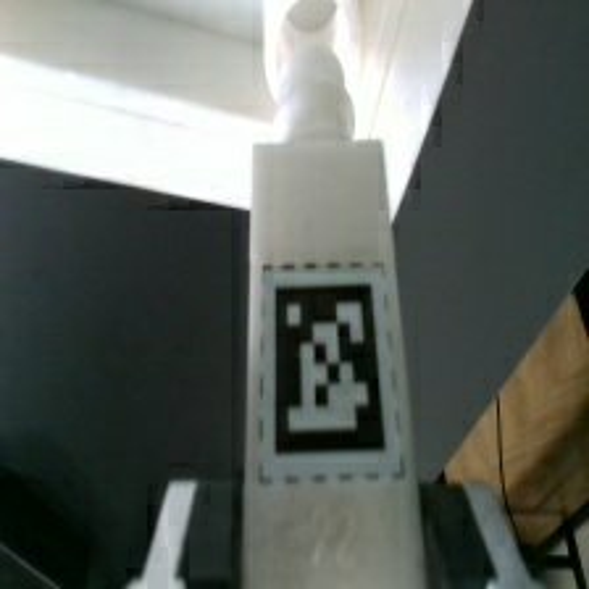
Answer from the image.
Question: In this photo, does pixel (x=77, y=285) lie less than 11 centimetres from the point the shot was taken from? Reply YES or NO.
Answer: NO

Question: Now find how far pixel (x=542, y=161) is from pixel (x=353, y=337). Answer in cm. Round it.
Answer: 18 centimetres

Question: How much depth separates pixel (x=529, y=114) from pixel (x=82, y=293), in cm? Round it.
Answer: 4 centimetres

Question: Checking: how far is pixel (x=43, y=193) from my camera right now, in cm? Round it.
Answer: 20 centimetres

